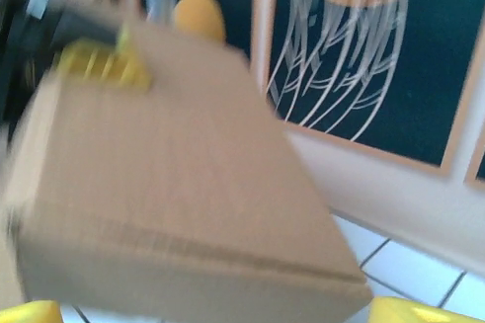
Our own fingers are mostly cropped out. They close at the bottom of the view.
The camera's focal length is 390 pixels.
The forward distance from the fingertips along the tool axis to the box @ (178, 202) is 7.6 centimeters.
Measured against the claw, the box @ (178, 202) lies left.
